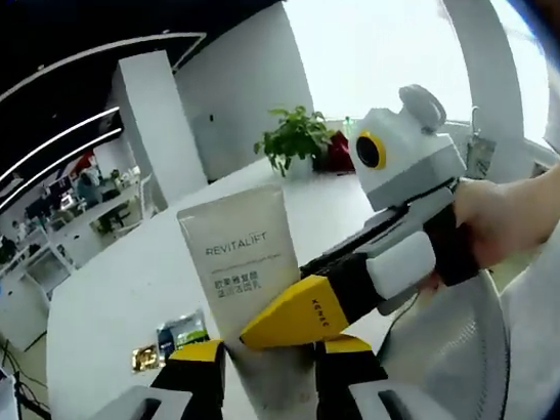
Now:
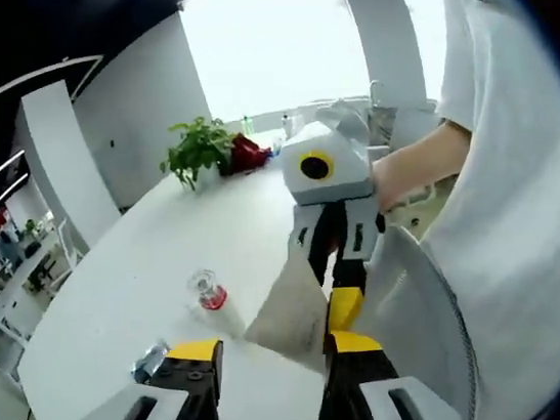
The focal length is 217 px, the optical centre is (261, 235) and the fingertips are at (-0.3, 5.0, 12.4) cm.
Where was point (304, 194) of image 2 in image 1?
[375, 194]
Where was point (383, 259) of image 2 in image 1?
[452, 300]
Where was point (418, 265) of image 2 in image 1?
[487, 315]
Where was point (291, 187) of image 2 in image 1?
[363, 185]
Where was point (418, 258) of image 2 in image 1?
[489, 306]
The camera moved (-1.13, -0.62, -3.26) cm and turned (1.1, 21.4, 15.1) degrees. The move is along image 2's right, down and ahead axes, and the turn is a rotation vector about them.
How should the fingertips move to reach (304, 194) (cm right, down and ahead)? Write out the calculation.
In image 1: (375, 194)
Lens distortion: too large to triangulate
Depth by eye ≈ 19.2 cm
Right of the camera ≈ 3.9 cm
Down from the camera ≈ -3.8 cm
From the fingertips = (right, down, depth) - fingertips = (3.9, -3.8, 19.2) - (-0.3, 5.0, 12.4) = (4.2, -8.8, 6.8) cm
Between the fingers? no
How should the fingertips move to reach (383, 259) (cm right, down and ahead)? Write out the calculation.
In image 1: (452, 300)
Lens distortion: too large to triangulate
Depth by eye ≈ 25.5 cm
Right of the camera ≈ 16.2 cm
Down from the camera ≈ 3.2 cm
From the fingertips = (right, down, depth) - fingertips = (16.2, 3.2, 25.5) - (-0.3, 5.0, 12.4) = (16.5, -1.8, 13.1) cm
Between the fingers? no
